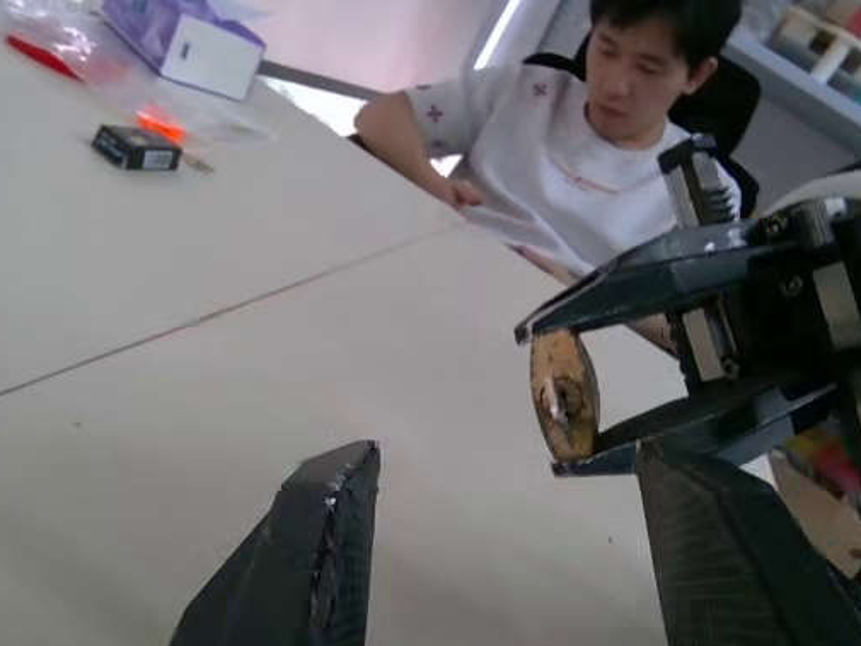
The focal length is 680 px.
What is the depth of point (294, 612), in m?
0.06
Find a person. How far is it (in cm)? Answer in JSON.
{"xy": [582, 137], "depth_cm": 92.8}
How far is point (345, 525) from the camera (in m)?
0.08
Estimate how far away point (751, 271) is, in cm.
15.4
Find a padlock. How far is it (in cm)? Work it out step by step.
Location: (563, 394)
Edge pixels: (534, 401), (596, 392)
Apparent span = sqrt((596 - 534)^2 + (401 - 392)^2) = 63 px
True span: about 1.2 cm
Depth = focal length * true span / apparent span = 680 * 1.2 / 63 = 13.0 cm
